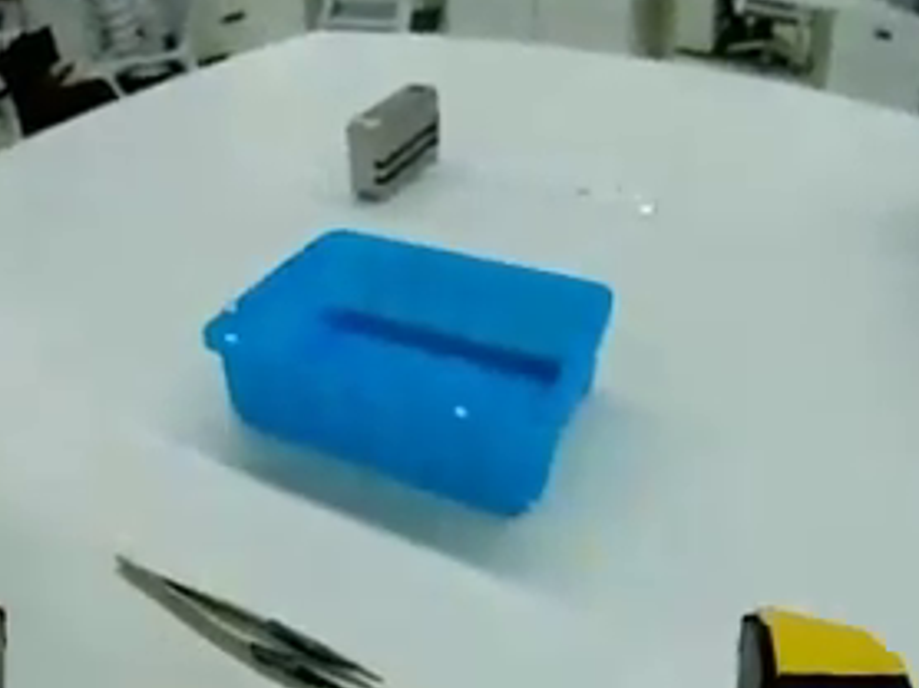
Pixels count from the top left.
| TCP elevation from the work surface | 4.5 in |
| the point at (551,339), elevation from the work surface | 0.8 in |
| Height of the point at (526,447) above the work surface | 1.7 in |
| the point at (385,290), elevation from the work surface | 1.0 in |
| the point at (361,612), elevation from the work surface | 0.0 in |
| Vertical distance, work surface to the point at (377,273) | 1.3 in |
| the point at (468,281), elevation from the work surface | 1.6 in |
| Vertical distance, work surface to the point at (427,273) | 1.6 in |
